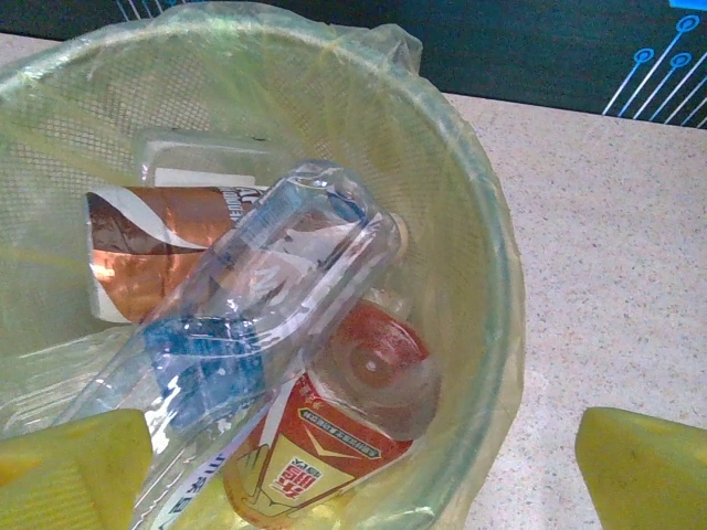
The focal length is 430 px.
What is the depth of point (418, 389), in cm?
19.1
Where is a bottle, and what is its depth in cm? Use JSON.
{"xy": [204, 367], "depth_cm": 14.3}
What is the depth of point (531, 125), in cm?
52.6
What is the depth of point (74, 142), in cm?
22.4
